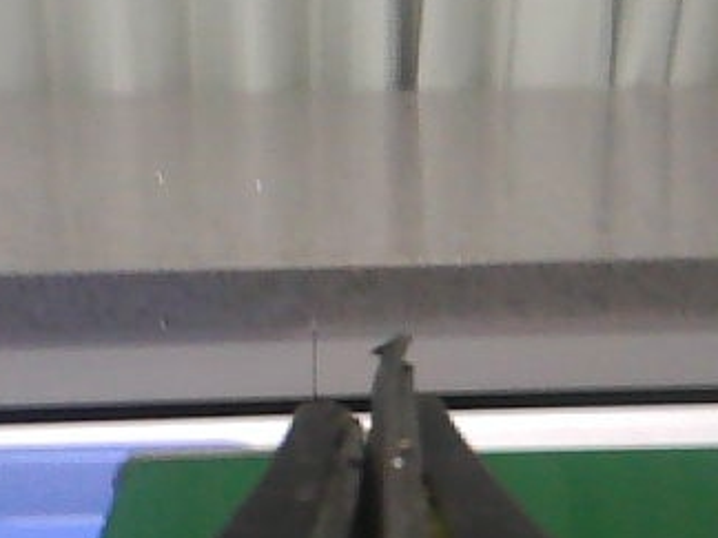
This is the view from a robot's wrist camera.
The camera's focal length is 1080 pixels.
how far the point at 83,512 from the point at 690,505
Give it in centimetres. 28.2 centimetres
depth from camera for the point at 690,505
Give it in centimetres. 41.3 centimetres
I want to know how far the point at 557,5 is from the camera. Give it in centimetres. 118.3 centimetres
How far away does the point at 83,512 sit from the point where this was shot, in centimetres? 52.8 centimetres
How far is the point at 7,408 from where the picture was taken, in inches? 24.9 inches
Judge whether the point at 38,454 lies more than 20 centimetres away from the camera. yep
